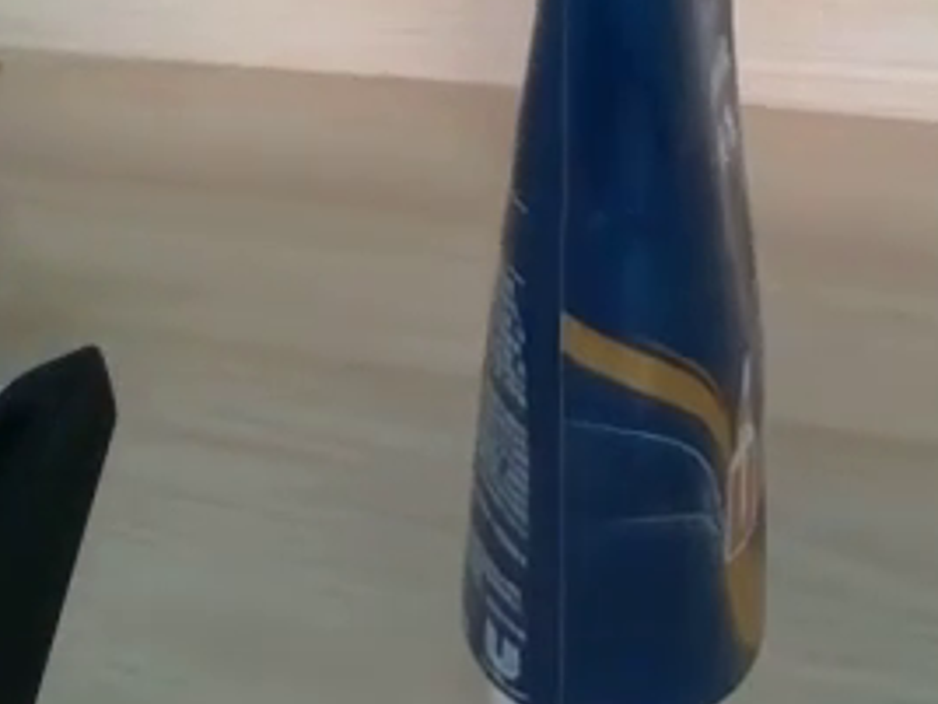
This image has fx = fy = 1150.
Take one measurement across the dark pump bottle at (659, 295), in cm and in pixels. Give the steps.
Real size ≈ 3.4 cm
Edge pixels: (495, 295), (754, 295)
Size in pixels = 754 - 495 = 259 px
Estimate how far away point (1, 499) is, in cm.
9.4
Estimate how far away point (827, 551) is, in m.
0.274
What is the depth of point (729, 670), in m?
0.198
